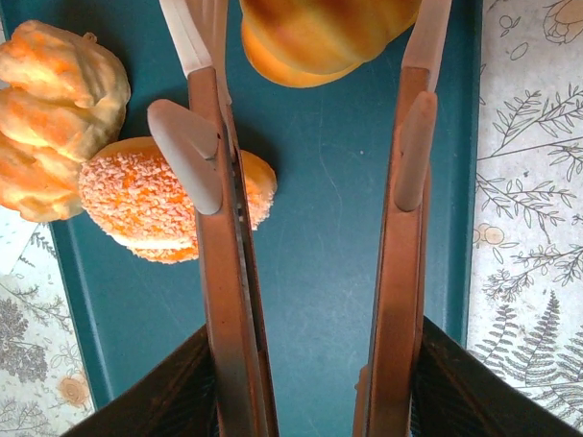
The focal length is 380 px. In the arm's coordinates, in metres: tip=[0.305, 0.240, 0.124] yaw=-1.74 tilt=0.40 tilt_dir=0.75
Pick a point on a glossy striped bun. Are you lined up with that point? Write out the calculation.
Glossy striped bun: pixel (327, 43)
Going straight down, the gripper lands at: (316, 335)
Offset right in the picture: about -0.016 m (as if seen from straight overhead; perspective puts the point's pixel right of the landing spot)
Offset up in the picture: about 0.082 m
Picture right, in the arm's axes = (cos(yaw), sin(yaw)) = (cos(-1.74), sin(-1.74)) = (-0.168, -0.986)
Picture up, in the arm's axes = (-sin(yaw), cos(yaw)) = (0.986, -0.168)
Move = offset right * picture right + offset up * picture up = -0.016 * (-0.168, -0.986) + 0.082 * (0.986, -0.168) = (0.084, 0.002) m
Target = tip + move = (0.305, 0.240) + (0.084, 0.002) = (0.389, 0.242) m
Distance to move = sqrt(0.084^2 + 0.002^2) = 0.084 m
Lined up (within 0.02 m)? 0.084 >= 0.02, so no
